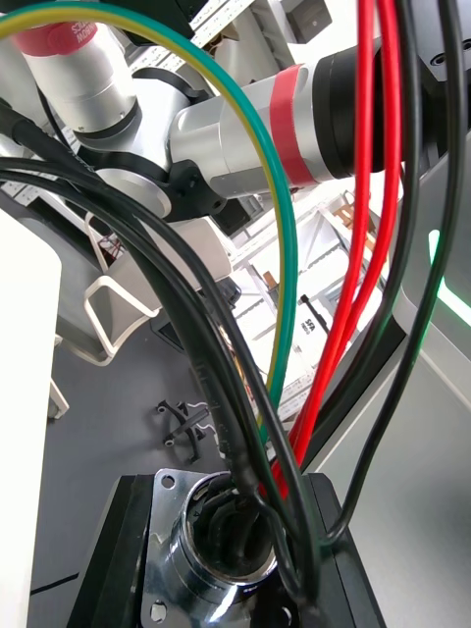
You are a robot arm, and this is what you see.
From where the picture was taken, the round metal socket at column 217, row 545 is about 9cm away.
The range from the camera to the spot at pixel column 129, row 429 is 185cm.
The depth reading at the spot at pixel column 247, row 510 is 9cm.
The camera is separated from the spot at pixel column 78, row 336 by 118cm.
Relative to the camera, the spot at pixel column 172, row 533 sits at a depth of 9cm.
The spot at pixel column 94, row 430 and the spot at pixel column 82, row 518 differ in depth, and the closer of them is the spot at pixel column 82, row 518.
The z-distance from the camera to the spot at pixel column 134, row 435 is 187cm.
